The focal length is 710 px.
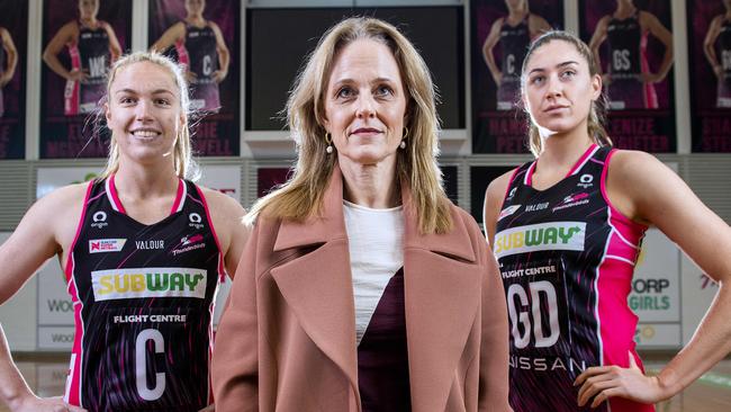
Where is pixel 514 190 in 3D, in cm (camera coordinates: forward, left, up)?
(235, -49, 5)

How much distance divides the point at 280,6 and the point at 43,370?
17.6ft

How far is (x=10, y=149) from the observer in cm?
955

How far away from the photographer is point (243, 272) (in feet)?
4.94

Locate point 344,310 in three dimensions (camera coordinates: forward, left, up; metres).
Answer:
(1.42, 0.04, -0.21)

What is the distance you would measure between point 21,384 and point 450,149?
25.1 feet

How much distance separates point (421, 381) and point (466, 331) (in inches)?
5.5

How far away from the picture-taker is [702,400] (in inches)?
224

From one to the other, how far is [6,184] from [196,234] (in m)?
8.57

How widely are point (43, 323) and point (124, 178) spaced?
307 inches

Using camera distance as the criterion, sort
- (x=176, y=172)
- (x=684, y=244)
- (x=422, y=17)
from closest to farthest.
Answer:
(x=684, y=244), (x=176, y=172), (x=422, y=17)

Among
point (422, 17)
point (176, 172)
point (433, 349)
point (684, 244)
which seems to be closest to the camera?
point (433, 349)

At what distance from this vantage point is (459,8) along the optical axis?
925 centimetres

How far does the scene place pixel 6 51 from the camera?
9562 mm

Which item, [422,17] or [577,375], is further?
[422,17]

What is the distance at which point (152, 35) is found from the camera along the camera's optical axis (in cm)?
955

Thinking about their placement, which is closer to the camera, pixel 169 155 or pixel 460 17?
pixel 169 155

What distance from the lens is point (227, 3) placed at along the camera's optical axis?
31.2 feet

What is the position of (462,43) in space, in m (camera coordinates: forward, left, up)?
(9.32, -1.27, 2.12)

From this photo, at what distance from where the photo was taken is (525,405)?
2.13 m

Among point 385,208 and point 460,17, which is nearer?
point 385,208

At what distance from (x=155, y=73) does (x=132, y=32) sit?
8011 mm

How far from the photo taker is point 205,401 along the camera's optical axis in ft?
7.05
